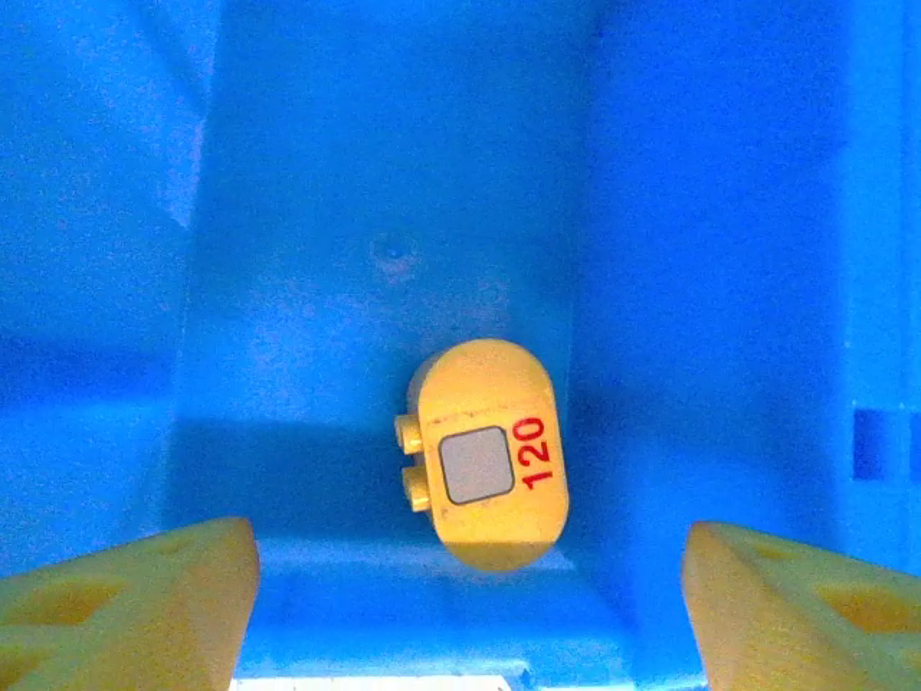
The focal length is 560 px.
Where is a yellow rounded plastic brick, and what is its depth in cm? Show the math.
Position in the image: (487, 455)
Edge pixels: (465, 343), (497, 571)
Size in the image = √((497 − 465)² + (571 − 343)²) = 230 px
Real size ≈ 6.2 cm
Distance from the camera = focal length × real size ÷ size in the image = 560 × 6.2 ÷ 230 = 15.1 cm
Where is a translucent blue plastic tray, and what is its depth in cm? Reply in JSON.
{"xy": [389, 216], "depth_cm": 18.1}
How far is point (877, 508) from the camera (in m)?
0.084
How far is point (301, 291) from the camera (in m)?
0.174
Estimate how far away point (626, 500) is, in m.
0.147
